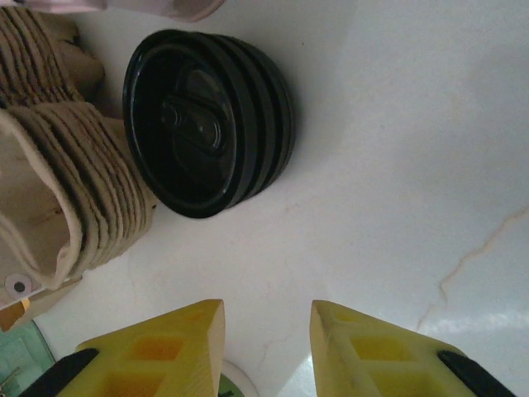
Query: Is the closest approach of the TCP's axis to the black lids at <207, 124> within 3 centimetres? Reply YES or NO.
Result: NO
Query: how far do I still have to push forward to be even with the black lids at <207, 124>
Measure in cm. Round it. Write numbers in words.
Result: ten centimetres
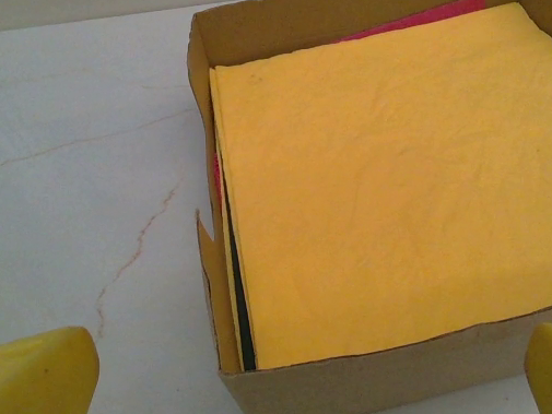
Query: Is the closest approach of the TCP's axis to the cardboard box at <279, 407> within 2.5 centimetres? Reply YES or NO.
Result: NO
